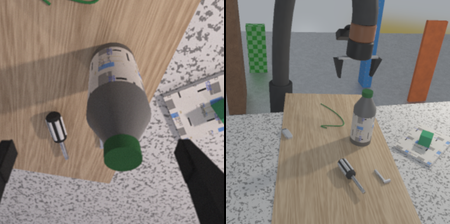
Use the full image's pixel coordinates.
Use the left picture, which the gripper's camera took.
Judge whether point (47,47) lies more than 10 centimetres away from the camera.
Yes
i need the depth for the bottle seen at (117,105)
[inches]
6.9 inches
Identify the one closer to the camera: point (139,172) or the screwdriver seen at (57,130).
The screwdriver seen at (57,130)
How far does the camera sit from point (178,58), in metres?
0.289 metres
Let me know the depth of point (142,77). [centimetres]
30.4 centimetres
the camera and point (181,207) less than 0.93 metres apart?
Yes
